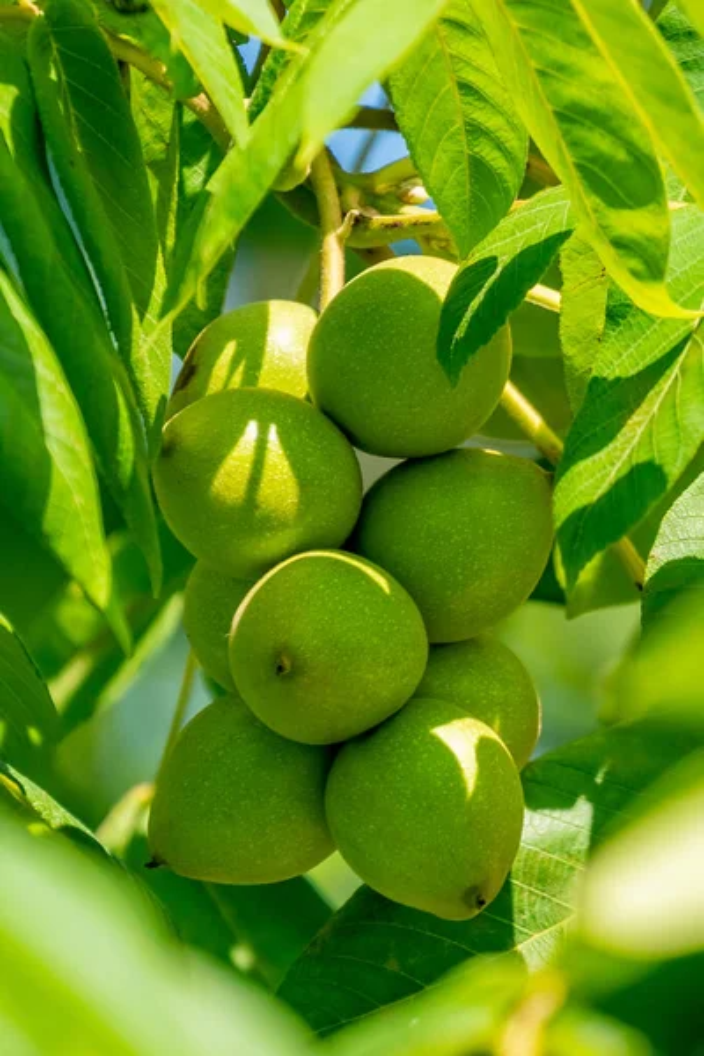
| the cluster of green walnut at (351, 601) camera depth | 19.8 inches |
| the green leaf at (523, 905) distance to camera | 21.2 inches |
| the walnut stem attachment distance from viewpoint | 22.3 inches |
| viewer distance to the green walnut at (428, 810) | 19.6 inches |
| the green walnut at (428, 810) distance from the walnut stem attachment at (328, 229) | 6.0 inches |
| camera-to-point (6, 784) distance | 19.5 inches |
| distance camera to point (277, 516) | 20.3 inches |
